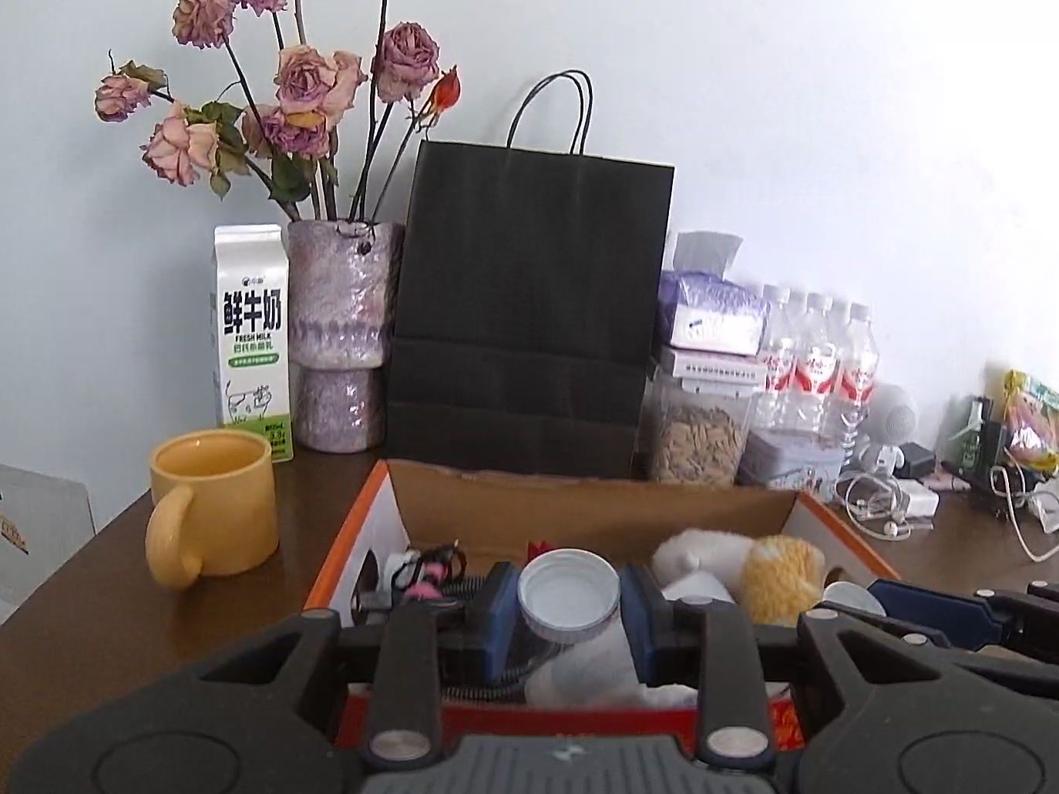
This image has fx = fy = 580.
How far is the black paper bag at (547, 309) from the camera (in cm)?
56.2
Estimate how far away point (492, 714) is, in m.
0.189
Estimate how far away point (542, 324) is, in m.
0.547
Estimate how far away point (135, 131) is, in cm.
52.1
